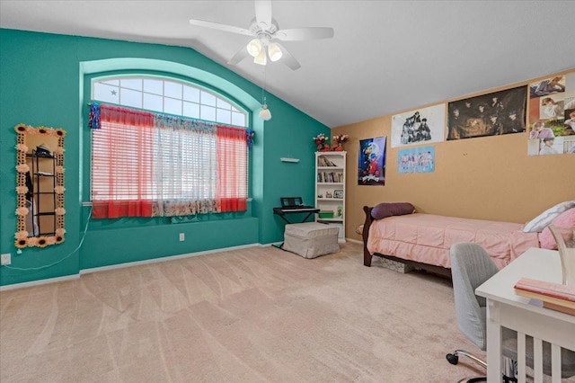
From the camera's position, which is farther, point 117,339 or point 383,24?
point 383,24

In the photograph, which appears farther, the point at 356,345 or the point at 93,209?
the point at 93,209

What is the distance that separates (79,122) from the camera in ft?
10.1

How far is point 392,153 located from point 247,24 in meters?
3.07

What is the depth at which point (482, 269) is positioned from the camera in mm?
1494

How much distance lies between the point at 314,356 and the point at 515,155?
3445 mm

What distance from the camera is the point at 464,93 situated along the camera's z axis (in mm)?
3510

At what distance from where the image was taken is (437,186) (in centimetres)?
389

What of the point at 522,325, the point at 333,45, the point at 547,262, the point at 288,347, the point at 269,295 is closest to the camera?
the point at 522,325

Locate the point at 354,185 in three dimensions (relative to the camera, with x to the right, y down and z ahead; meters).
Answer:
(1.38, -0.12, 5.12)

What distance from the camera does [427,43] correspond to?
278 centimetres

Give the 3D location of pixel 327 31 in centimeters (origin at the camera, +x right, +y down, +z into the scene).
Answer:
(34, -136, 212)

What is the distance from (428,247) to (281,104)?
353 cm

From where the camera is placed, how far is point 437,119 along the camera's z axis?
12.6 ft

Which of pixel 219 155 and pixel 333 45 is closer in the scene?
pixel 333 45

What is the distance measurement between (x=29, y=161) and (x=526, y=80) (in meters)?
5.89

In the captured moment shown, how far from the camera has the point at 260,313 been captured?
2.23 m

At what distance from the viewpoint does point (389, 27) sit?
2686 mm

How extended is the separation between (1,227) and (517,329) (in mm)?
4339

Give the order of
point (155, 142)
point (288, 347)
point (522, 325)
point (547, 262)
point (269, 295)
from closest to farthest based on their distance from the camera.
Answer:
point (522, 325) → point (547, 262) → point (288, 347) → point (269, 295) → point (155, 142)

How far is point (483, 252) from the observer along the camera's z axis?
156 cm

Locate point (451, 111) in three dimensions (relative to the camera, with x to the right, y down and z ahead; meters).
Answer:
(2.44, -1.18, 3.70)

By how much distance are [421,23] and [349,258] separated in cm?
313
